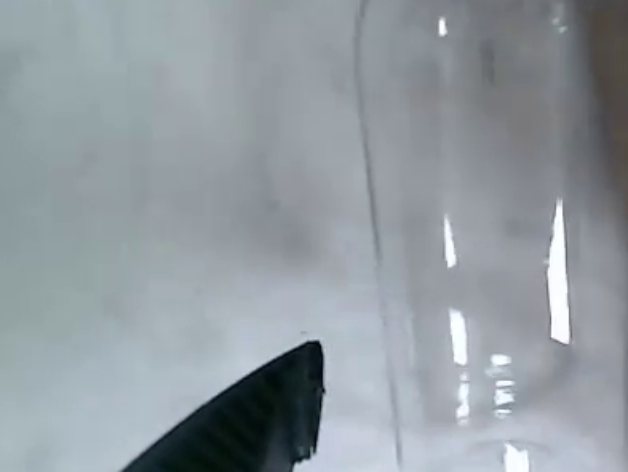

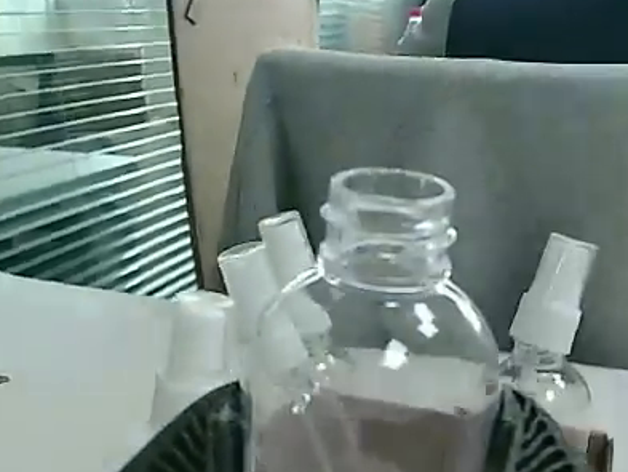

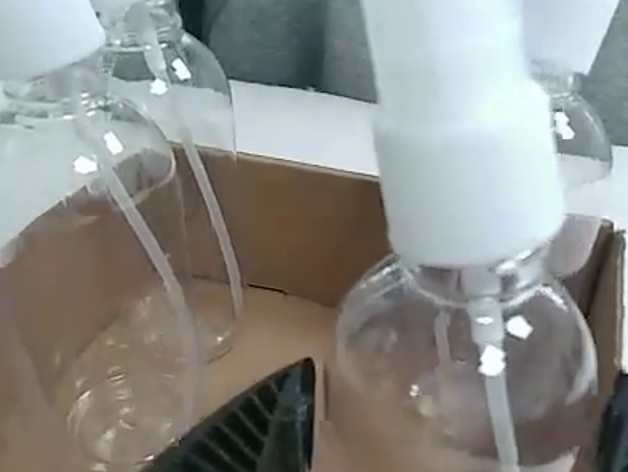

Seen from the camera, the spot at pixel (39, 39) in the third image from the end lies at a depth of six inches.
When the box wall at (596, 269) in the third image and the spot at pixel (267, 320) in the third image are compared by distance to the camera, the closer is the box wall at (596, 269) in the third image.
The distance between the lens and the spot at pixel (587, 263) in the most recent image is seven inches.
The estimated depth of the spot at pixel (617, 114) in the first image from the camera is five inches.
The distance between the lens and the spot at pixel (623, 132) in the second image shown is eighteen inches.
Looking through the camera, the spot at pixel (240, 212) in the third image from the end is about six inches away.
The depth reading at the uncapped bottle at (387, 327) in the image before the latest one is four inches.
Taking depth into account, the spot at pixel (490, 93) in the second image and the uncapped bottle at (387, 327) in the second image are fifteen inches apart.
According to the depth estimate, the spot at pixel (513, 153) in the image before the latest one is nineteen inches from the camera.
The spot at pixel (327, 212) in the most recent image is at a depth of nine inches.
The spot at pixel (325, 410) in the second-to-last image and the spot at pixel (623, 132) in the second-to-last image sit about sixteen inches from each other.
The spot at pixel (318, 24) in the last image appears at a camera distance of sixteen inches.
